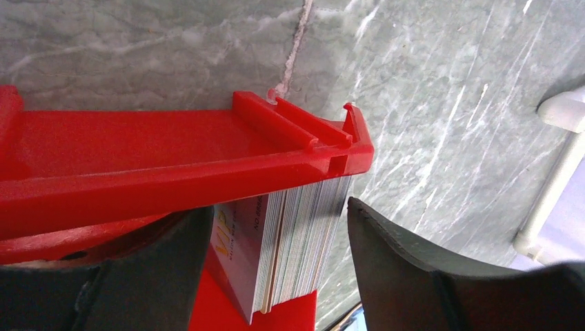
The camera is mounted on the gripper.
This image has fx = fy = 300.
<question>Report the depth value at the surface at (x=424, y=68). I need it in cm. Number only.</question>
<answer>22.0</answer>
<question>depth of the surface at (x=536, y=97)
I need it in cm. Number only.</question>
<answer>35.8</answer>
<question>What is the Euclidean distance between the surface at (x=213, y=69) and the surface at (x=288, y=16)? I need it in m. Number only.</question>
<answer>0.046</answer>
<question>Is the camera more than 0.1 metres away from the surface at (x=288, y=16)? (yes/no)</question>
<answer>yes</answer>
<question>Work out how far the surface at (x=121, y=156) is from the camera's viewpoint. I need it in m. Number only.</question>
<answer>0.094</answer>
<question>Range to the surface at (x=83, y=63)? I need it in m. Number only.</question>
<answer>0.112</answer>
